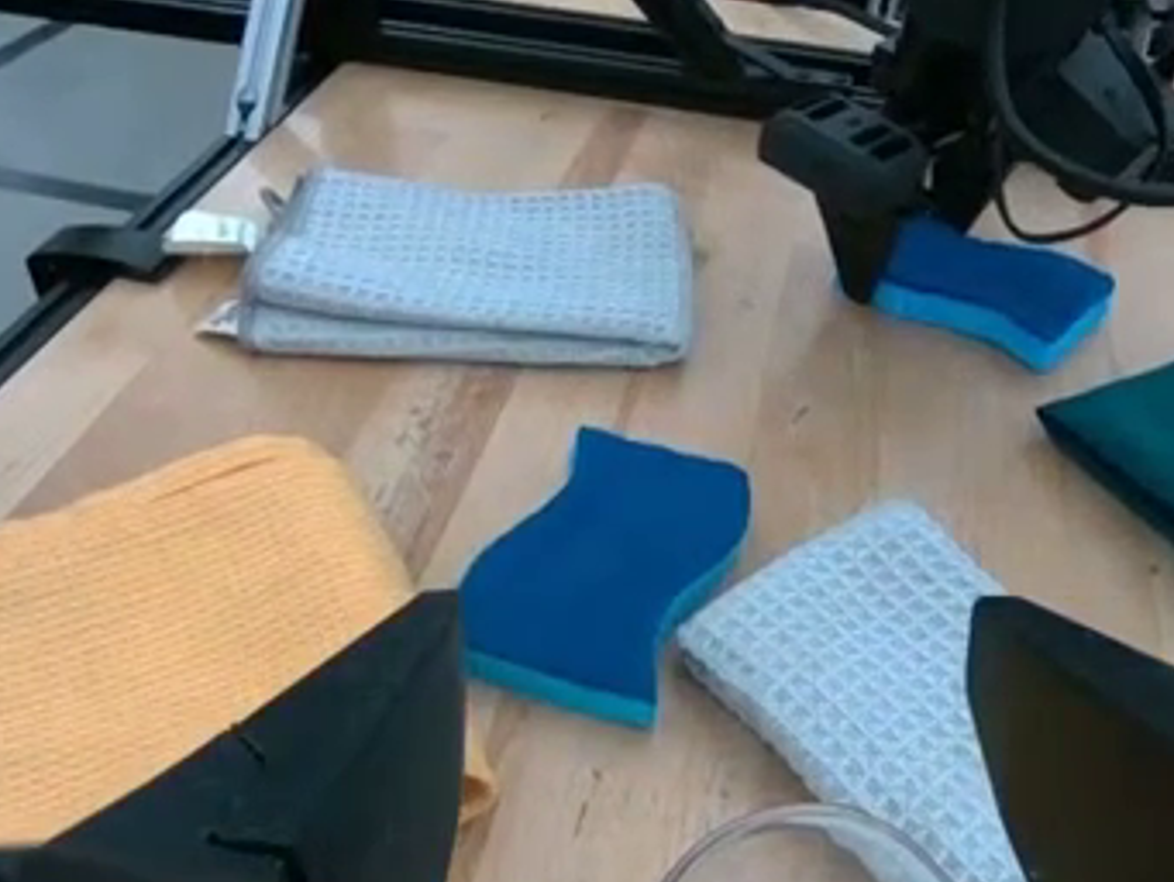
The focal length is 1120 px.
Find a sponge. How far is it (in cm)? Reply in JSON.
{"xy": [1007, 298], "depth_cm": 46.1}
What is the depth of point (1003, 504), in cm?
39.5
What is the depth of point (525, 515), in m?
0.376
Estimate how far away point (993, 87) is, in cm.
38.0
